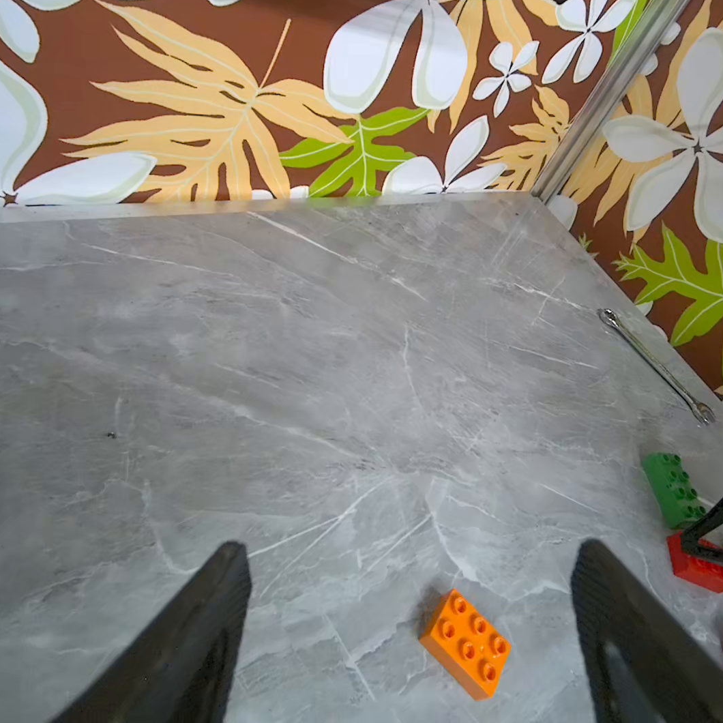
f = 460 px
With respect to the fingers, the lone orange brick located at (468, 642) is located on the right.
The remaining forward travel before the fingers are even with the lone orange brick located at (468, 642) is 10.3 cm.
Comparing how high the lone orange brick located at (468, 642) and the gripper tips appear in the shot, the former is lower.
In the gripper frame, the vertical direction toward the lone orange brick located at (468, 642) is down.
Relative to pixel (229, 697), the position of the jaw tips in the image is higher.
